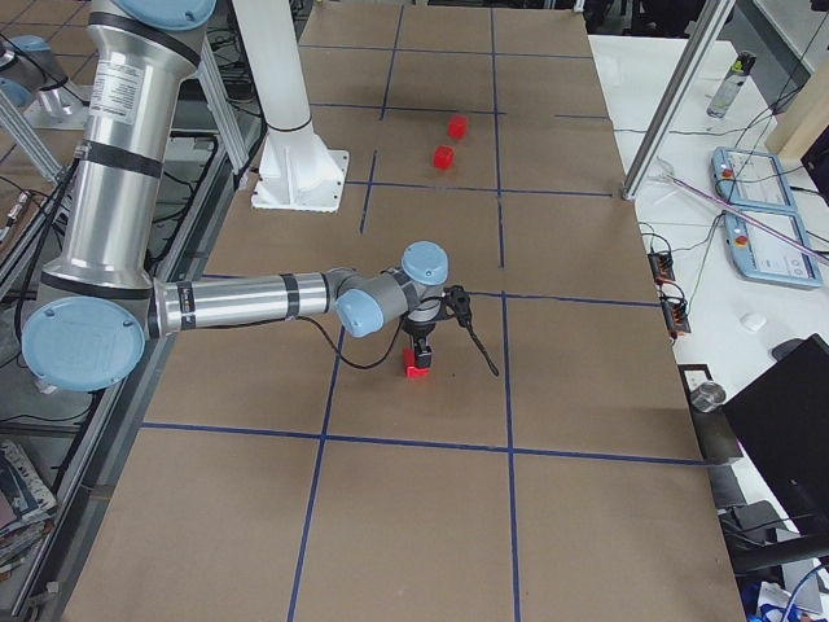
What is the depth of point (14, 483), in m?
1.545
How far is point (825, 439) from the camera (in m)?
0.774
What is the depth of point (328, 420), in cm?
104.4
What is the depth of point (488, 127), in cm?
164.6
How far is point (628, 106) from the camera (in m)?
1.895
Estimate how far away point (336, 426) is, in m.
1.034
